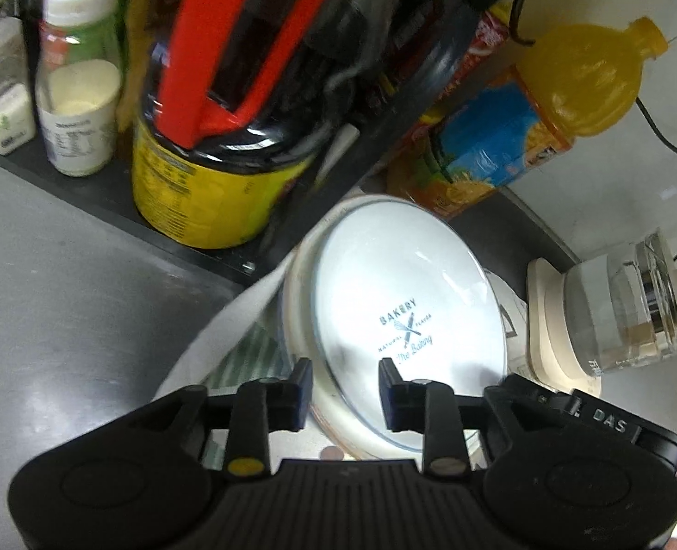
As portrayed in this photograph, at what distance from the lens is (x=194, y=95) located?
9.9cm

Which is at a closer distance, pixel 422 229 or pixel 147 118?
pixel 147 118

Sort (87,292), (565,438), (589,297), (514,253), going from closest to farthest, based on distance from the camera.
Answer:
1. (565,438)
2. (87,292)
3. (589,297)
4. (514,253)

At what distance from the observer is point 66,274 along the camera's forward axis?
16.4cm

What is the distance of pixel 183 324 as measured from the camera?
0.20 metres

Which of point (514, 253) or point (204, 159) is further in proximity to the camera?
point (514, 253)

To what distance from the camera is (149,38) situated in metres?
0.13

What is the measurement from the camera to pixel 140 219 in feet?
0.59

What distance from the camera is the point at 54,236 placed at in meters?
0.17

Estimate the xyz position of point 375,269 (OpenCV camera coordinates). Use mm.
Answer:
(23, -3, 220)

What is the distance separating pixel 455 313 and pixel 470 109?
15.6 cm

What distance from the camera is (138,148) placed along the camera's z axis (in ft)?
0.45

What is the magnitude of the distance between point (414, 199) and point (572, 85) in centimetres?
16.6

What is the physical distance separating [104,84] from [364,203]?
0.597ft

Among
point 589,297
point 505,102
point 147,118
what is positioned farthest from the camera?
point 589,297

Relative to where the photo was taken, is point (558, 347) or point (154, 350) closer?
point (154, 350)

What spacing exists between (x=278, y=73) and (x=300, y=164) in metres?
0.04

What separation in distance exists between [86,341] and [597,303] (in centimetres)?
44.8

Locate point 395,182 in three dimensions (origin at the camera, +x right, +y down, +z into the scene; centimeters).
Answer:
(5.1, -8.2, 29.6)

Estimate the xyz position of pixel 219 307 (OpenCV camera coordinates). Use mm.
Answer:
(-76, 20, 211)

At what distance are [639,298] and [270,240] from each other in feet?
1.15

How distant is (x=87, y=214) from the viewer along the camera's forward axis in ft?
0.59

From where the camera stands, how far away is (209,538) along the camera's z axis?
38 mm
